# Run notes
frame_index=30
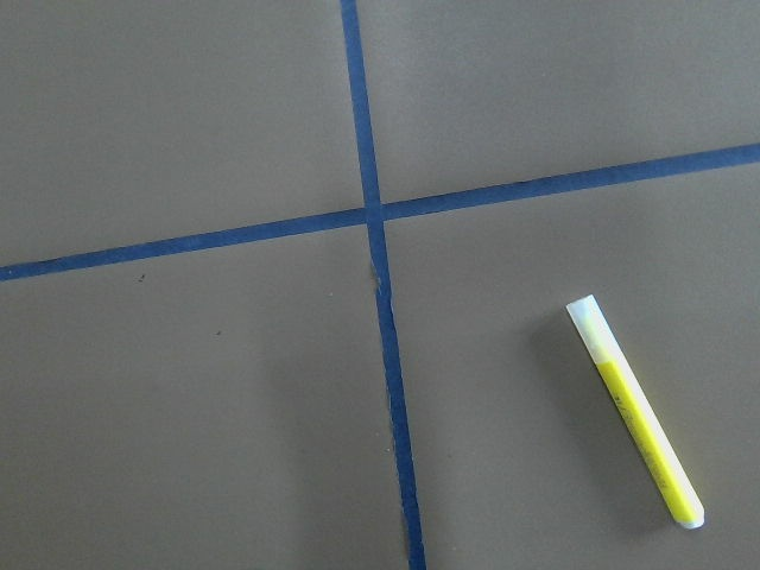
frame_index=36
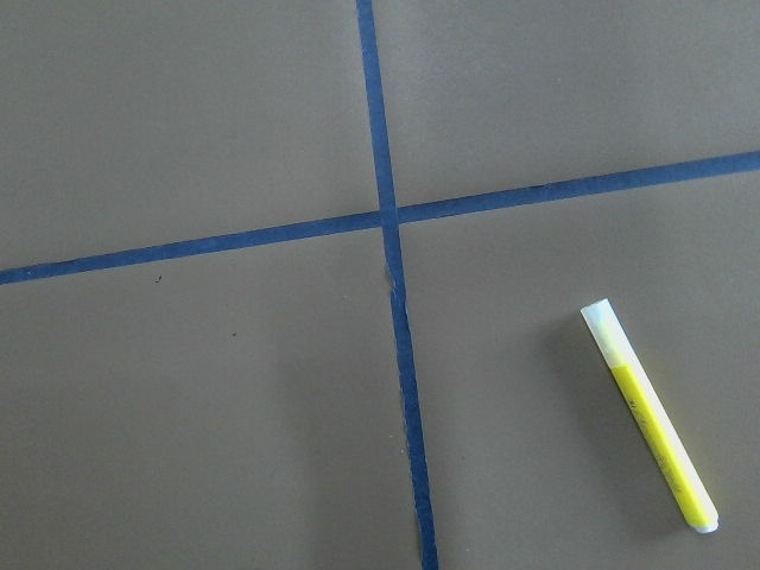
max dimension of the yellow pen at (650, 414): 13 cm
